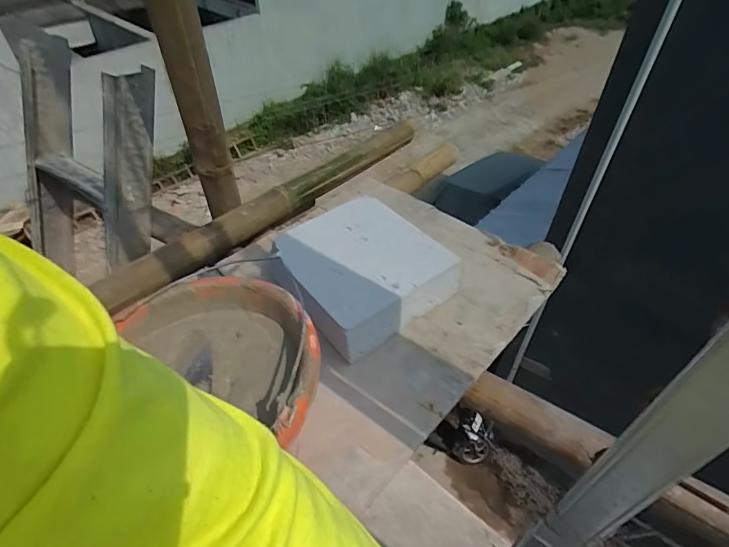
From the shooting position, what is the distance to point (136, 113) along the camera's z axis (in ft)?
2.785

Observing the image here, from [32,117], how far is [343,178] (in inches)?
30.08

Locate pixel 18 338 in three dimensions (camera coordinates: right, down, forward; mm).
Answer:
(-102, 19, 128)

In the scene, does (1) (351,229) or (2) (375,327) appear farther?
(1) (351,229)

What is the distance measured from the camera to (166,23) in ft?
2.391

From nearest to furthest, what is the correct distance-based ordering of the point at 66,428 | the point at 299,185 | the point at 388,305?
the point at 66,428, the point at 388,305, the point at 299,185

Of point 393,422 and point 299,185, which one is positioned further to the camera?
point 299,185

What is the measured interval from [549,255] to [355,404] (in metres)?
0.400

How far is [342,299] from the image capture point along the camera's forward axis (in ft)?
1.823

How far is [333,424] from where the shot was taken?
50.9cm

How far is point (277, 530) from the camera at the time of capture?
0.178 metres

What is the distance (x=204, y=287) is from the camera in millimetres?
471

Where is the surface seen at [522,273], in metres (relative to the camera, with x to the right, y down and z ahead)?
(0.246, -0.001, 0.676)

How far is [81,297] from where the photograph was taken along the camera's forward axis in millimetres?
164

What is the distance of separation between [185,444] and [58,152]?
1.191 metres

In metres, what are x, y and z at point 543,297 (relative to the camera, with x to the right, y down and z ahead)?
(0.264, 0.035, 0.640)

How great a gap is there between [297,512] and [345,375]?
367mm

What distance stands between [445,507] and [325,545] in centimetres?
240.8

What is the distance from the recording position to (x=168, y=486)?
0.491 ft

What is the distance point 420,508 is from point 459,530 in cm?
23.5

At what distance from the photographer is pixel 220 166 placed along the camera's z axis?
32.31 inches

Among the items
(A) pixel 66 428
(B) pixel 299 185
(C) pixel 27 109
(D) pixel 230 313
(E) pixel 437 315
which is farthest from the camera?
(C) pixel 27 109
